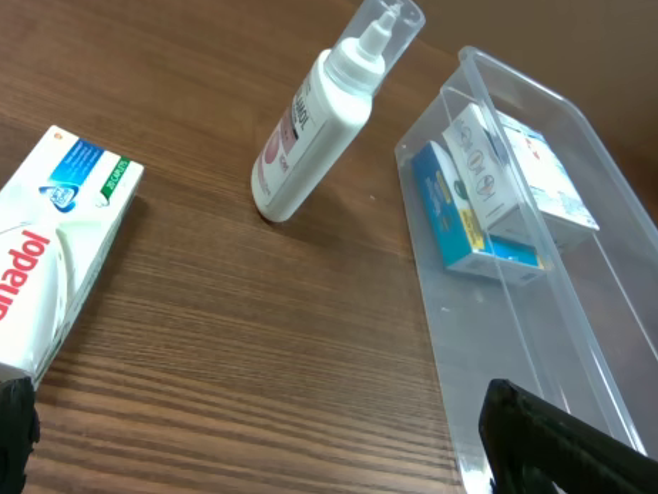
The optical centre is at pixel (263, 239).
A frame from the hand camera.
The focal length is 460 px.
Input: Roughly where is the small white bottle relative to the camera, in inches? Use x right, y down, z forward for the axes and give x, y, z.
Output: (1.3, -2.4, 9.2)
